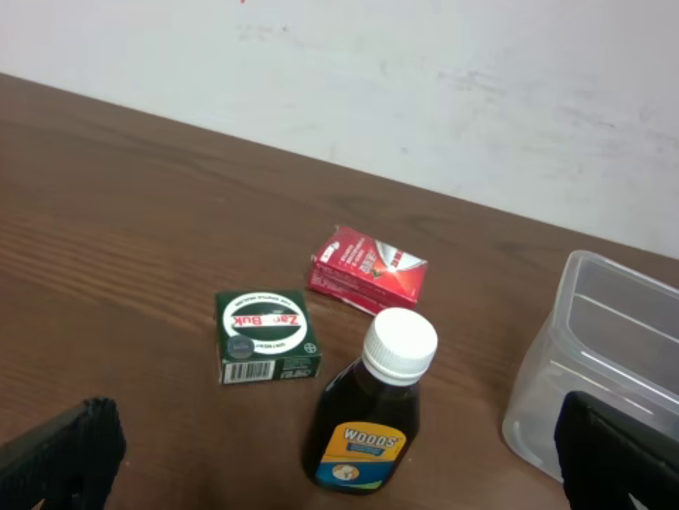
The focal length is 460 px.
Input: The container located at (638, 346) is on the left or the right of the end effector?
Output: right
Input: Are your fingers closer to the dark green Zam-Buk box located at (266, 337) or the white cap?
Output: the white cap
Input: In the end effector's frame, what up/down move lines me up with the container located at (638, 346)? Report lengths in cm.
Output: down by 12.0 cm
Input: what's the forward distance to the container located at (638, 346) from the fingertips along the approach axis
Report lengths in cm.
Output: 18.2 cm
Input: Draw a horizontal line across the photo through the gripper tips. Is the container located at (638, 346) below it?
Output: no
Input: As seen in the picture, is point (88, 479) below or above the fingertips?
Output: below
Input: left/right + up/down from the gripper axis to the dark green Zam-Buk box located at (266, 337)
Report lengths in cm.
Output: left by 3.9 cm, down by 10.4 cm
